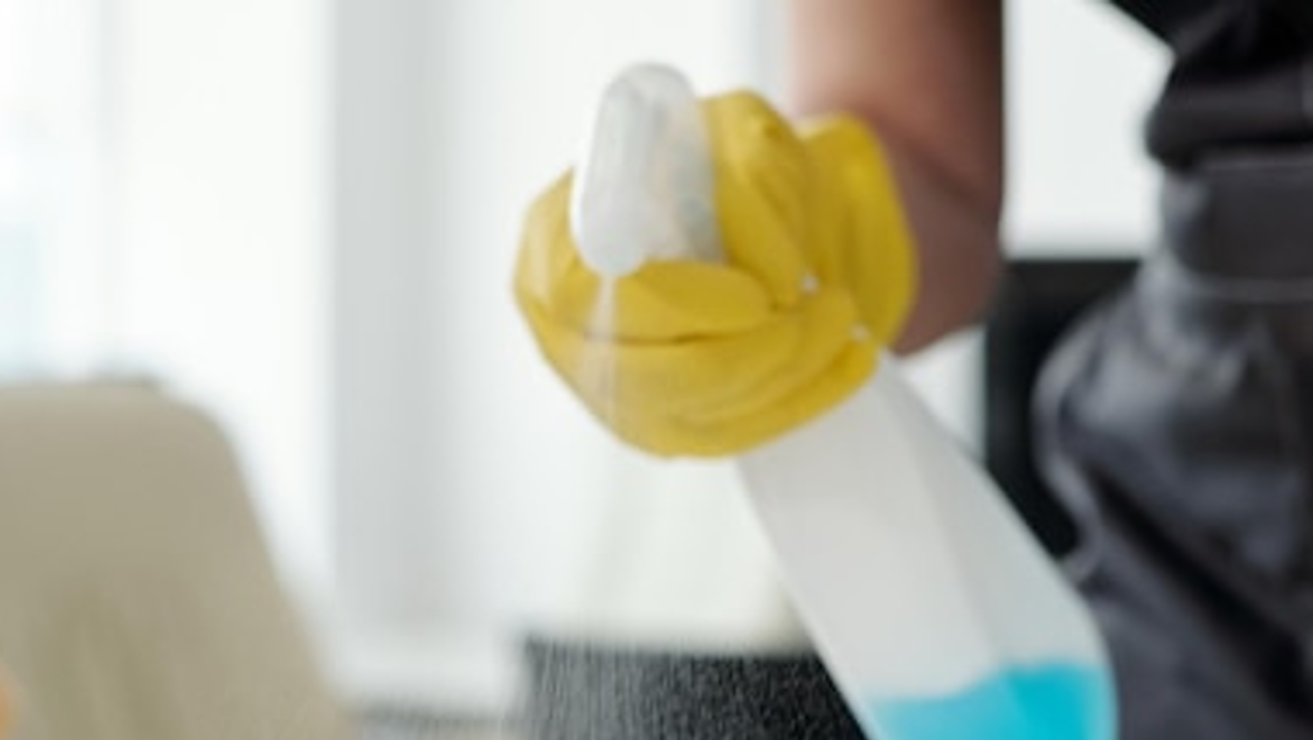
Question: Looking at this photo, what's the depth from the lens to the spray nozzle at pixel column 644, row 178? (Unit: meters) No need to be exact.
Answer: It's 1.5 m away.

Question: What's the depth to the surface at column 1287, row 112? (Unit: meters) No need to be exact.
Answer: Depth: 1.9 m.

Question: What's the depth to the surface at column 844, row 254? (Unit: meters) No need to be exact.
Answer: I'd estimate 1.7 m.

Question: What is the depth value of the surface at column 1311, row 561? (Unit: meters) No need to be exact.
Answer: Estimated at 1.9 m.

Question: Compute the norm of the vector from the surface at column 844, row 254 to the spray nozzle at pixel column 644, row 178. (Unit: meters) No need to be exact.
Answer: Roughly 0.2 m in a straight line.

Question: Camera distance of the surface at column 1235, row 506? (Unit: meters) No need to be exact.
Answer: 1.9 m, roughly.

